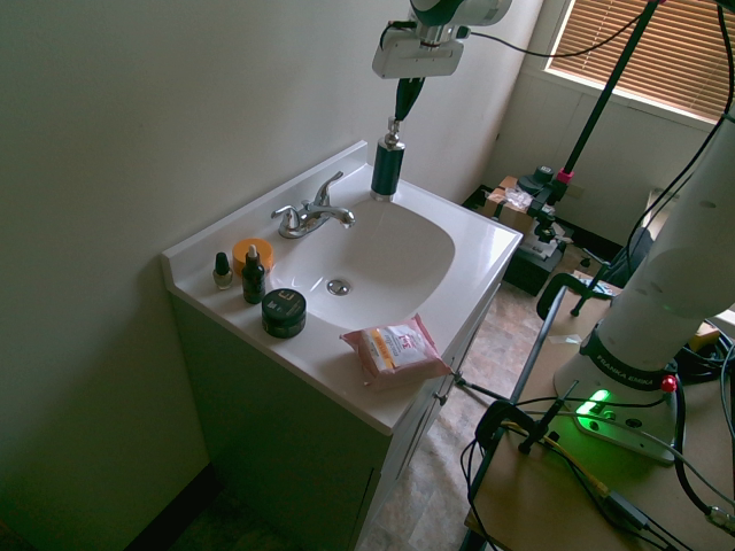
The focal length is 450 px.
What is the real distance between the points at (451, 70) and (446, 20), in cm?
25.1
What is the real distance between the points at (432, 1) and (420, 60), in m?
0.198
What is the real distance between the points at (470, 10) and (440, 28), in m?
0.119
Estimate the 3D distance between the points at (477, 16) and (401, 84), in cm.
22.3
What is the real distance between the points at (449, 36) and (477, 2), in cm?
14.7
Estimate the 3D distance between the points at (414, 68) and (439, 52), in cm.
6.4
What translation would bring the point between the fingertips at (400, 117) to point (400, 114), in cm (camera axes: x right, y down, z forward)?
-0.1, -0.1, -1.7
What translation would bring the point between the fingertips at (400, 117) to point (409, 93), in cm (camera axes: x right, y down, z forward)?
1.5, -3.2, -5.0
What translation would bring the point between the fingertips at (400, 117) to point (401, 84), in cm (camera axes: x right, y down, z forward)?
-0.2, -4.6, -5.9
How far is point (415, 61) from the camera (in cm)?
86.1
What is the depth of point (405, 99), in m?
0.928
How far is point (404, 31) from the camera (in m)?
0.817
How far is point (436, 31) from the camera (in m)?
0.811
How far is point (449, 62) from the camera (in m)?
0.916
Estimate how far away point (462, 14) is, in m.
0.696
